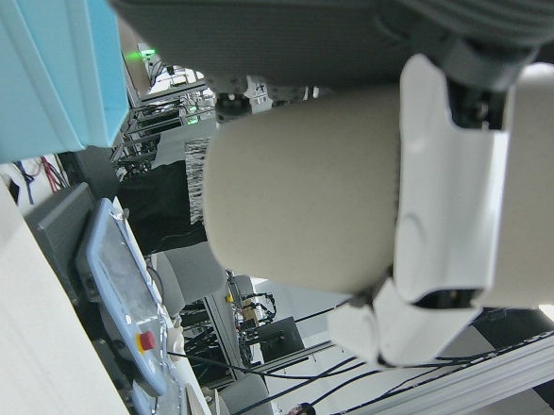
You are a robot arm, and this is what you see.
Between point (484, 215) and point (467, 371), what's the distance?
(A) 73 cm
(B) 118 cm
(A)
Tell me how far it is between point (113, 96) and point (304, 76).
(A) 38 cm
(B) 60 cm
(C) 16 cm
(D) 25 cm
(B)
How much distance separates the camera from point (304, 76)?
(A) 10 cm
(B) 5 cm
(A)
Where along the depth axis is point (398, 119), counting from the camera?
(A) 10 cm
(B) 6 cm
(A)
